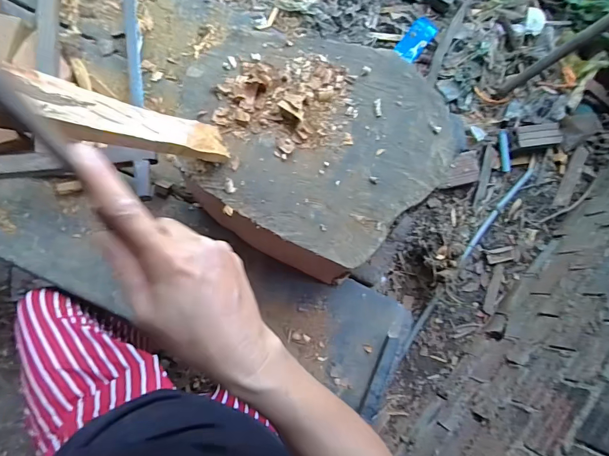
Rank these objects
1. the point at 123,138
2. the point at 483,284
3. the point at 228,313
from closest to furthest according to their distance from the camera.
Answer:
1. the point at 228,313
2. the point at 123,138
3. the point at 483,284

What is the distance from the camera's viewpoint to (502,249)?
4.476 ft

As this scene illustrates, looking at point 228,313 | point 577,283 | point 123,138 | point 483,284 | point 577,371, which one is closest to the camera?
point 228,313

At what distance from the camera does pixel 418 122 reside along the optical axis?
593 millimetres

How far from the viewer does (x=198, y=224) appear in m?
0.723

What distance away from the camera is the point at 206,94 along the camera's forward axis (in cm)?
57.6

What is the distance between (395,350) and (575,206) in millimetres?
1041

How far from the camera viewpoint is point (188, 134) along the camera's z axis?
16.76 inches

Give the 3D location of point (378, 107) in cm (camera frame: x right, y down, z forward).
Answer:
(11.5, -18.8, 59.2)

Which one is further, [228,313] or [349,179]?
[349,179]

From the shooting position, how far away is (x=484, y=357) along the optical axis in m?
1.233

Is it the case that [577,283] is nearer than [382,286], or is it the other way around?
[577,283]

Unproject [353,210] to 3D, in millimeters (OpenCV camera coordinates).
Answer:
(71, -25, 549)

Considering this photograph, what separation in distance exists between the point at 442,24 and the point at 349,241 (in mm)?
1311

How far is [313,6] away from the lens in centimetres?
145.5

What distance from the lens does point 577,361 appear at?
0.917 m

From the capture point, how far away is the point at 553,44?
135.9 centimetres

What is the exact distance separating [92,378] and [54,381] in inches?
2.26

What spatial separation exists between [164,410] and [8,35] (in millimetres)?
780

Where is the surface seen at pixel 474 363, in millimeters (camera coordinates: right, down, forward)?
(563, 449, 1258)

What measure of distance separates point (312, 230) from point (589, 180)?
1.299 m

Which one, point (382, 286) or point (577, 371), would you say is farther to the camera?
point (382, 286)

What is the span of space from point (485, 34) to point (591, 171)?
2.055ft
